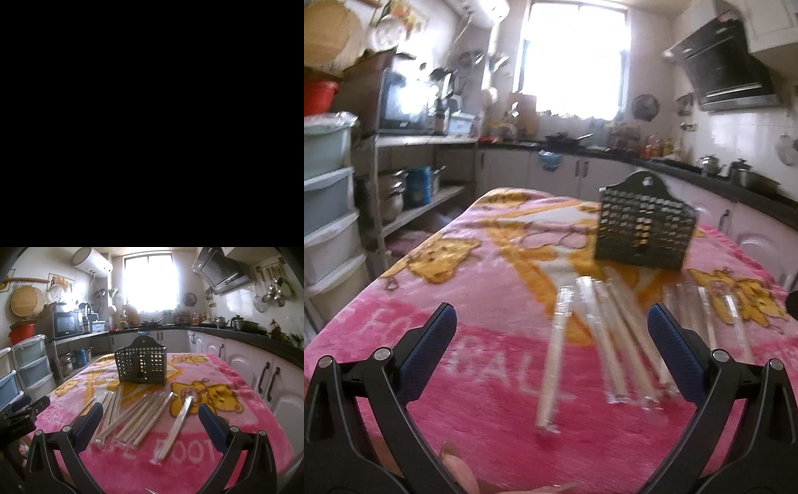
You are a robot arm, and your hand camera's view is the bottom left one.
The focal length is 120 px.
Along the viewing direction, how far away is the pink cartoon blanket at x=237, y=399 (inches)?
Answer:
10.4
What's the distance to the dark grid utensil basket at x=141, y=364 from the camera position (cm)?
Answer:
39.5
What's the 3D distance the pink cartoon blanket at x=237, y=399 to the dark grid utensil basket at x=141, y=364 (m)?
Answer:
0.329
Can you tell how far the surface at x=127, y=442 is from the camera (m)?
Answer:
0.192
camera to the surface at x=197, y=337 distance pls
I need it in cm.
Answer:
119.2
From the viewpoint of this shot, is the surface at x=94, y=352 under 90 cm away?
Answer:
no
